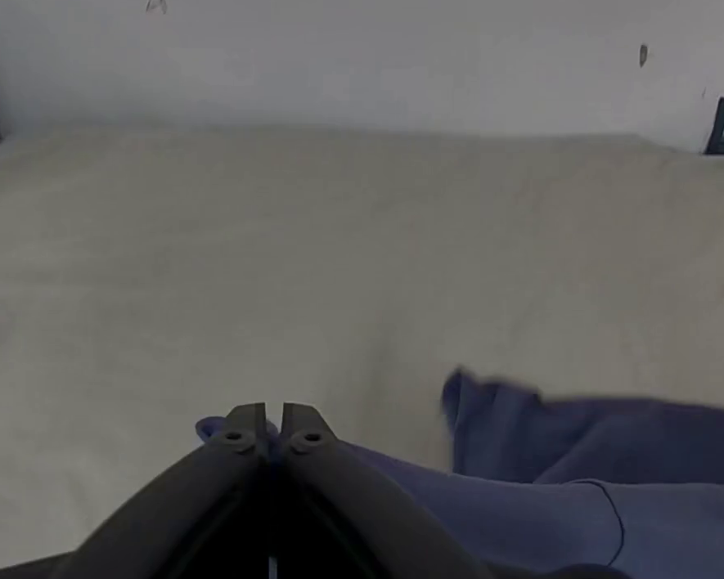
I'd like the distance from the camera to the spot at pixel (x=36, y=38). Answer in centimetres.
I'd estimate 78.4 cm.
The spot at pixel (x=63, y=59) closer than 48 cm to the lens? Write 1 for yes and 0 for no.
0
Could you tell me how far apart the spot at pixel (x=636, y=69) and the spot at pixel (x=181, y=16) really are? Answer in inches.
About 36.2 in apart.
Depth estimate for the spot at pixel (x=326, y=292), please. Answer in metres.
It's about 0.516 m away.
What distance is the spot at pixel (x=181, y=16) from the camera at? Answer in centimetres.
Approximately 75.6 cm.
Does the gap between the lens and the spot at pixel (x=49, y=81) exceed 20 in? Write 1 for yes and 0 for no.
1
